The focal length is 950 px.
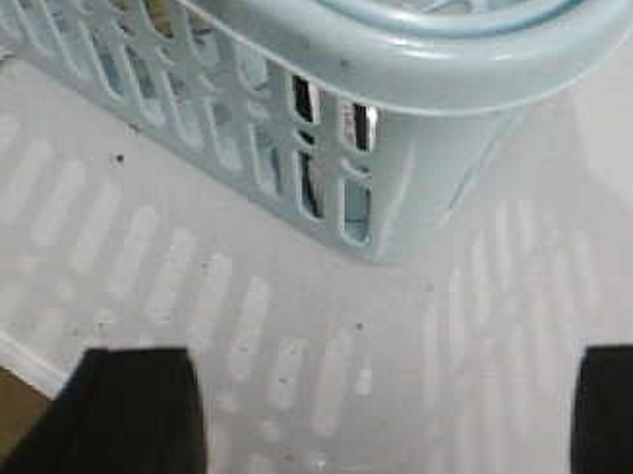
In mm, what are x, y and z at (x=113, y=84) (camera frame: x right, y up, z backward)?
(-85, 64, -399)

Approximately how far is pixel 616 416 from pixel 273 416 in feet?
0.918

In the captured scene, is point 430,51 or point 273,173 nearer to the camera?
point 430,51

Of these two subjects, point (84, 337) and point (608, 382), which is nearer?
point (608, 382)

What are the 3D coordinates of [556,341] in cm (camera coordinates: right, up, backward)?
(9.6, -4.2, -38.1)

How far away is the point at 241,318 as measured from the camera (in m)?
0.383

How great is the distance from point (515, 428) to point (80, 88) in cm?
22.8

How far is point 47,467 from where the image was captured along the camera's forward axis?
9.1 centimetres

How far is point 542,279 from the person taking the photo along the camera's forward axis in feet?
1.285

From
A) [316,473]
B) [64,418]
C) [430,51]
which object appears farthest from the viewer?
[316,473]

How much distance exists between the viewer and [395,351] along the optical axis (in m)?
0.378

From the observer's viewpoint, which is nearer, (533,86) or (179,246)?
(533,86)

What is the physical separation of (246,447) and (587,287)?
0.496 feet

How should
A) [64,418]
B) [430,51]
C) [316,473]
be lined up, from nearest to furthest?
[64,418]
[430,51]
[316,473]

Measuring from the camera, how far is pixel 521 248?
39.8cm

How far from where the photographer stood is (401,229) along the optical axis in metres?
0.348

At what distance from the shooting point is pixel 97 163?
0.412m

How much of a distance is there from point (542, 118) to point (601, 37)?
208mm

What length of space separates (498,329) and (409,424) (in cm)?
5.3

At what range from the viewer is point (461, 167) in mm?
312

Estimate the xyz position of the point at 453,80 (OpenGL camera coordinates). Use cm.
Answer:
(3.1, 3.6, -21.4)

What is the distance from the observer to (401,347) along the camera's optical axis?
0.379 meters

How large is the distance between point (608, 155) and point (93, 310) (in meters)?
0.230
